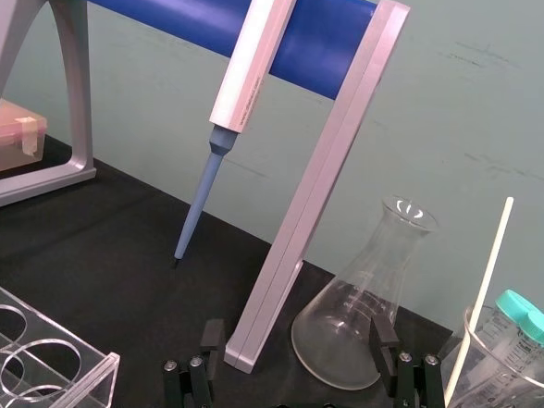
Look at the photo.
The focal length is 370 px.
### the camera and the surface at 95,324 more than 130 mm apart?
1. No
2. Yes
2.

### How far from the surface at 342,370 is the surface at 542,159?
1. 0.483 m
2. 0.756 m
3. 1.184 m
1.

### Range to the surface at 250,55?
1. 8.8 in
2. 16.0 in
1.

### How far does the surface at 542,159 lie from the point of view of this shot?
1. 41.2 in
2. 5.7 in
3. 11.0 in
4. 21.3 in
4.

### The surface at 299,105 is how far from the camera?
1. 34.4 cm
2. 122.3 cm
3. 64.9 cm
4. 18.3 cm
3.

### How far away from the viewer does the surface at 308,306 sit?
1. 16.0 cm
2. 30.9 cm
2.

